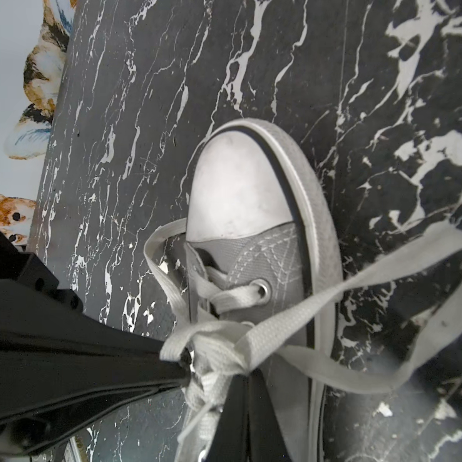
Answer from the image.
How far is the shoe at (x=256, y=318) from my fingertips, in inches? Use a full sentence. From the end effector fingertips to the shoe at (x=256, y=318) it is 0.9 in.
